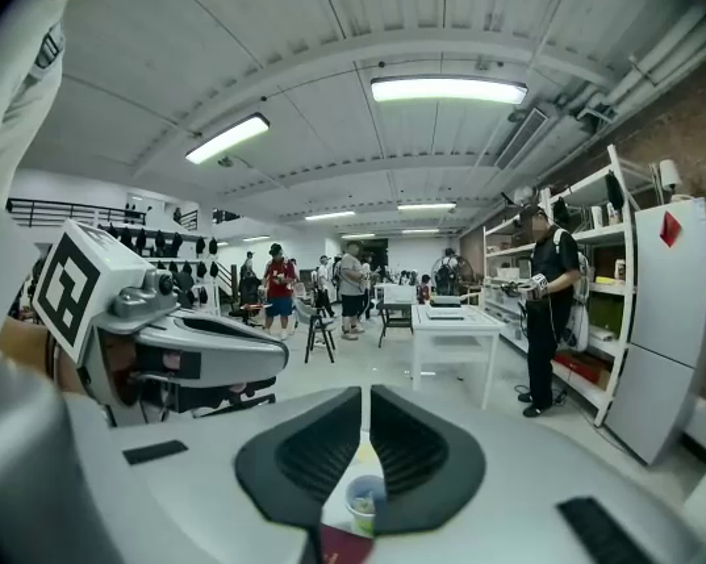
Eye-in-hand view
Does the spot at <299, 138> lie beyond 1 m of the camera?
yes
